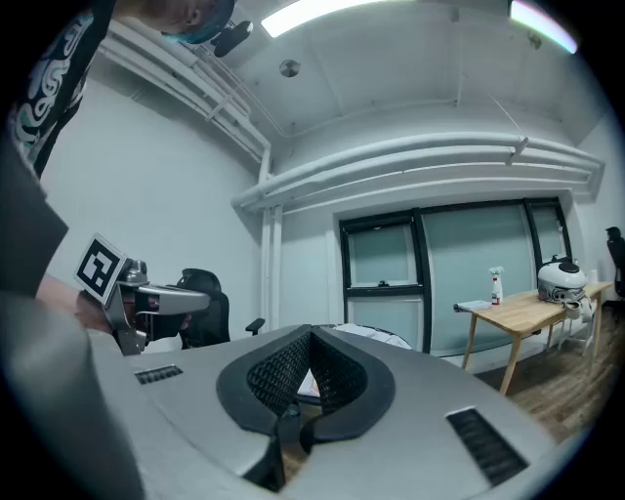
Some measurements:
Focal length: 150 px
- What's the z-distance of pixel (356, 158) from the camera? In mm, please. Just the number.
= 994
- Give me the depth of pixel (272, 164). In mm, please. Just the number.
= 2016
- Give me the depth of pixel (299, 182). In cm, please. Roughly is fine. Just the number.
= 139
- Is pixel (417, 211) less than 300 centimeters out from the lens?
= yes
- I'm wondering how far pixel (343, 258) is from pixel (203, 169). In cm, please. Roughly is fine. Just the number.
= 187
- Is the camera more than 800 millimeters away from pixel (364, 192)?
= yes
